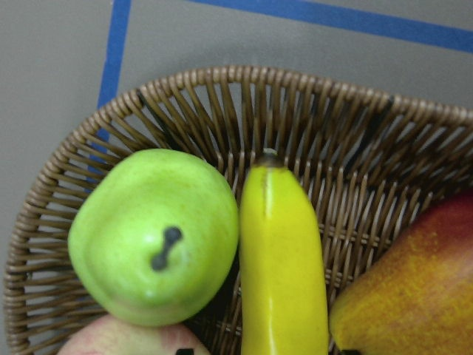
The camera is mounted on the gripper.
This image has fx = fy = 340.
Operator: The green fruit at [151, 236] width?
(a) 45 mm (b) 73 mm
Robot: (b)
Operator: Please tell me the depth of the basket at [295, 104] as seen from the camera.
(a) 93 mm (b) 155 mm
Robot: (b)
